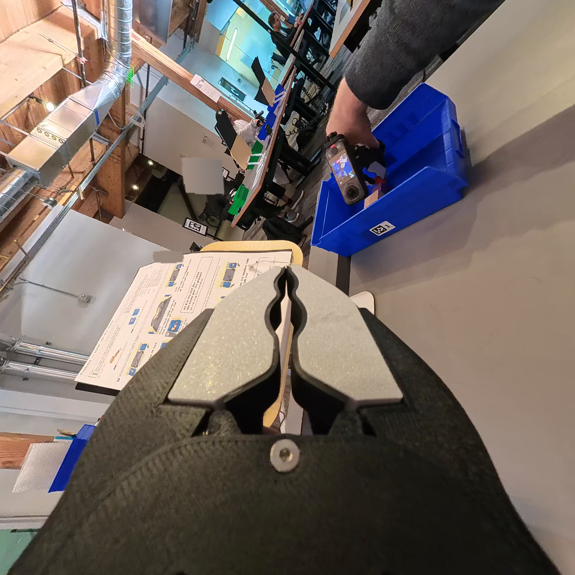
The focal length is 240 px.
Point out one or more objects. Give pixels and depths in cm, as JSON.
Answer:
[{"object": "printed instruction sheet", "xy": [161, 311], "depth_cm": 47.0}, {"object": "blue bin", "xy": [404, 214], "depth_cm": 43.6}]

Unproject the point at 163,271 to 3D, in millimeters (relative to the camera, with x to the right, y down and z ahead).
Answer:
(-276, -35, 537)

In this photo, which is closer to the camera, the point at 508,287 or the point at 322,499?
the point at 322,499

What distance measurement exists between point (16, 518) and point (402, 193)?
4.316m

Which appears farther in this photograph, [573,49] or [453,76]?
[453,76]

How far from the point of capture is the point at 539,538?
20.8cm

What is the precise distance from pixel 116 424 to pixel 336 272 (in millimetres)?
586

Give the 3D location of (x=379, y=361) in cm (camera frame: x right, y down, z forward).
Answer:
(2.8, 2.3, 7.3)

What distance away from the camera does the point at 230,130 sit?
2.472 meters

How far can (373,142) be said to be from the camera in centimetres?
46.2

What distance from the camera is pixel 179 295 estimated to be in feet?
1.558

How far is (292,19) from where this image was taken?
15.371ft

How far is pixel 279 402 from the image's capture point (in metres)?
0.342

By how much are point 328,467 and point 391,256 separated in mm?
480

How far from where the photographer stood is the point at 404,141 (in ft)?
1.660

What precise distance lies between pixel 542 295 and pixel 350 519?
351mm

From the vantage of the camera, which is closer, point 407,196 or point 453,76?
point 407,196

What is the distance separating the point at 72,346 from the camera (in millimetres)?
3463
